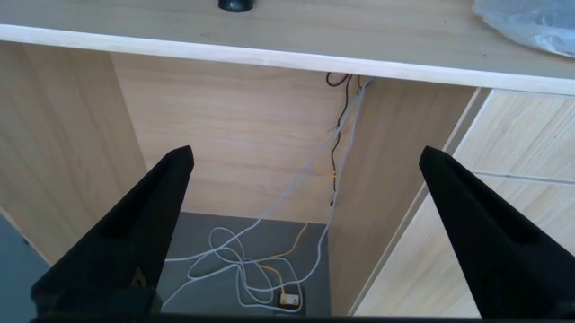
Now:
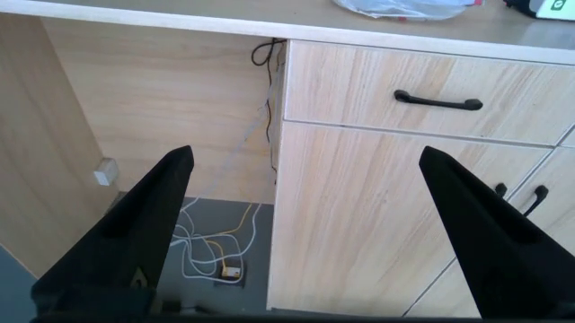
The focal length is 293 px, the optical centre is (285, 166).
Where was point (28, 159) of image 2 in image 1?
[90, 188]
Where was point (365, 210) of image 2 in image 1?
hidden
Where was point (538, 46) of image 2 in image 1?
out of view
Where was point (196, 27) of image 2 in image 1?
[390, 72]
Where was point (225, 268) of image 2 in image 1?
[284, 296]
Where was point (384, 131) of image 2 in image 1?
[553, 181]
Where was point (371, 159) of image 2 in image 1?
[524, 208]
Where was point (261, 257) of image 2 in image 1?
[319, 283]
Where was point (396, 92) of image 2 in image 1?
out of view
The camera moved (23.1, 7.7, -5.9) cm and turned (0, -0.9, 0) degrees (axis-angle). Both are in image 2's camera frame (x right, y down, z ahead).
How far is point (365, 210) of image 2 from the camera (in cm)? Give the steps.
Match in image 1: hidden, so can't triangulate
Depth ≈ 58.5 cm
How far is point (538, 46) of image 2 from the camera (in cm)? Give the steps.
Match in image 1: out of view, so can't triangulate
Depth ≈ 36.5 cm
